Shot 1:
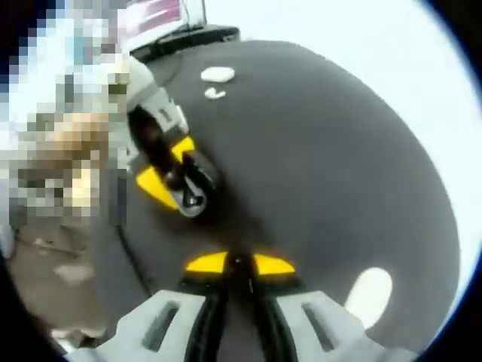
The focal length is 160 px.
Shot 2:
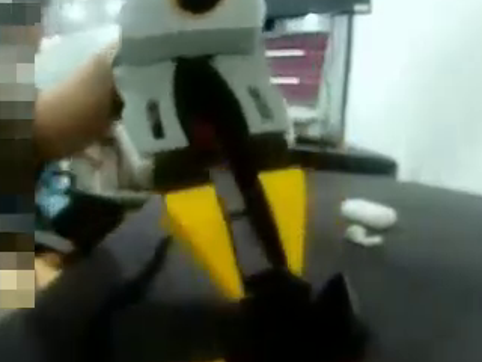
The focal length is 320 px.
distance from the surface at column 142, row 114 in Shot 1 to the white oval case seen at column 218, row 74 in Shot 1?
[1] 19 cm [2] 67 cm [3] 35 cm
[1]
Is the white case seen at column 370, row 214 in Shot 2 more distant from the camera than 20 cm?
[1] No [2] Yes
[2]
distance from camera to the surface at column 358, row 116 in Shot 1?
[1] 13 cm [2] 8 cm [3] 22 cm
[3]
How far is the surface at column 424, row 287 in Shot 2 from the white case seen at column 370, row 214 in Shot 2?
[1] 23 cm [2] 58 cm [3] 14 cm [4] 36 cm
[3]
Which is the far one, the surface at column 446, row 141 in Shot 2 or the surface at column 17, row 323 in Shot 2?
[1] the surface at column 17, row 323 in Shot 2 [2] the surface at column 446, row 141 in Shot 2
[2]
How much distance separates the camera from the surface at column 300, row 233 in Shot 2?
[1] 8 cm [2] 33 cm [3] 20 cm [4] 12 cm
[4]
